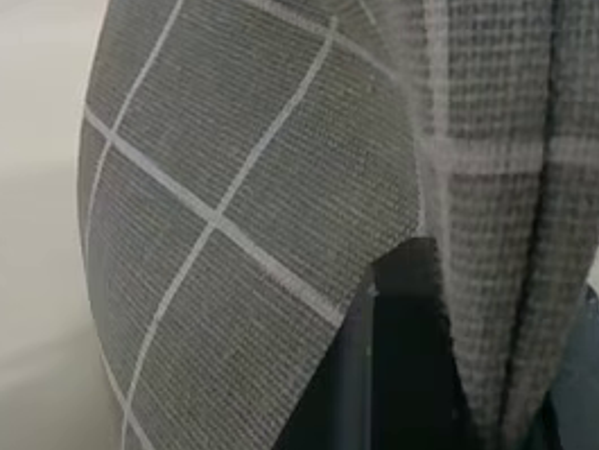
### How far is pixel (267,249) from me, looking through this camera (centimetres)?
12.6 centimetres

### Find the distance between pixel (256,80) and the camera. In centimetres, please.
13.9 centimetres

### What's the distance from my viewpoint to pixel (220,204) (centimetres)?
13.9 centimetres

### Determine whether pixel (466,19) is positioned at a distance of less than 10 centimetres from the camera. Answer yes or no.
Yes

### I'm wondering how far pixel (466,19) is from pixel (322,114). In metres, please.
0.060 metres

